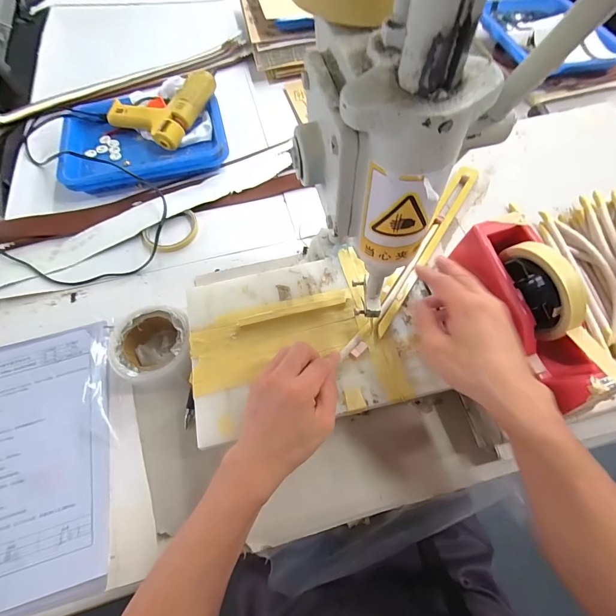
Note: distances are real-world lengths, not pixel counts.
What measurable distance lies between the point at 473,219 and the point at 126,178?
55.6 centimetres

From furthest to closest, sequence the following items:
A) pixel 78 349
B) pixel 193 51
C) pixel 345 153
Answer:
pixel 193 51 → pixel 78 349 → pixel 345 153

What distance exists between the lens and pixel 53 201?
1.992 ft

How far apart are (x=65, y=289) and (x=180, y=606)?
17.44 inches

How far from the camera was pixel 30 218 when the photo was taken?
57.9 centimetres

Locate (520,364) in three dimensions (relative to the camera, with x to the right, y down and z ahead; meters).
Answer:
(0.179, 0.048, 0.292)

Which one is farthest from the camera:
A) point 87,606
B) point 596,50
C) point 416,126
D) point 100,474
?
point 596,50

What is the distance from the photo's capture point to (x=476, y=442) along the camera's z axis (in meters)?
0.404

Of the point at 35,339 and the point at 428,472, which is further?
the point at 35,339

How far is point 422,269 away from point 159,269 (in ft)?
1.274

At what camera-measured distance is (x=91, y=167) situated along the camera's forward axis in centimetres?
59.1

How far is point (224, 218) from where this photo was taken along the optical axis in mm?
577

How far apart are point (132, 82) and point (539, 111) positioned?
80.6 centimetres

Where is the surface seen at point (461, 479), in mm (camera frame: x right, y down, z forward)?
(170, 190, 384)

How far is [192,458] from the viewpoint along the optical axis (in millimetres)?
408

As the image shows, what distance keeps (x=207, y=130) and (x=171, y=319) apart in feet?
1.260

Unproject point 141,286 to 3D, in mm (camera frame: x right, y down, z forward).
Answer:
(-249, -32, 515)

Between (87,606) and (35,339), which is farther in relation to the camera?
(35,339)

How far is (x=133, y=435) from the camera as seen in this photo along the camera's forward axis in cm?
42.1

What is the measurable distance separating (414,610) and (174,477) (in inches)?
13.03

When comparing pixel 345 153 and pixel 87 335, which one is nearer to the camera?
pixel 345 153

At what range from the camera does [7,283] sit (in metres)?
0.513

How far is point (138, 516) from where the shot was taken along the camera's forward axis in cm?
37.9
